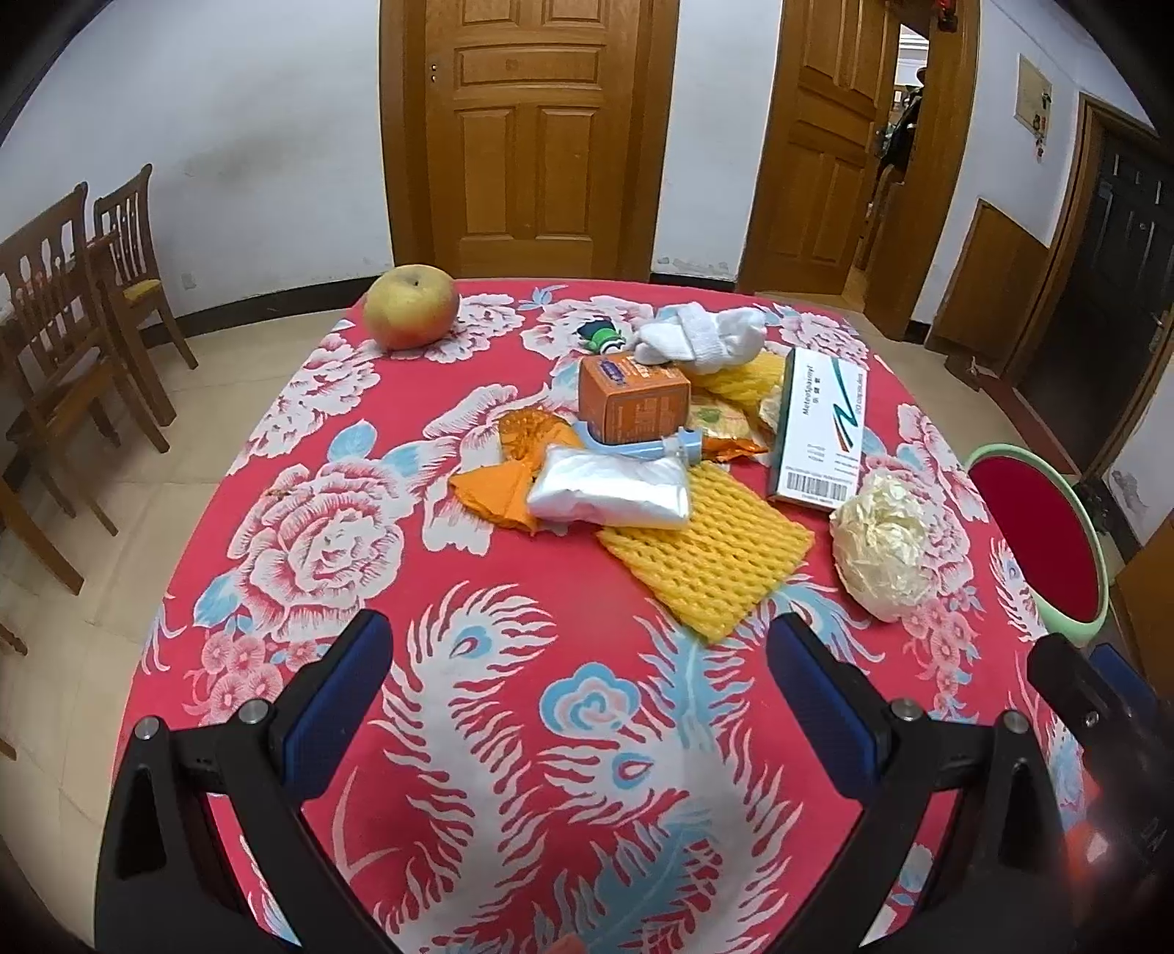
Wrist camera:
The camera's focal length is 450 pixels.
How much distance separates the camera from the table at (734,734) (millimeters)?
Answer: 152 millimeters.
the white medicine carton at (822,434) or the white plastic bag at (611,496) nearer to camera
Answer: The white plastic bag.
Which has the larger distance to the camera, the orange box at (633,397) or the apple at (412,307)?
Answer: The apple.
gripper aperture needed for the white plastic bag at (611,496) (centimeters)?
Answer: 3.1 centimeters.
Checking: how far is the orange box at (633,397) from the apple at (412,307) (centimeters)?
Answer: 18.3 centimeters.
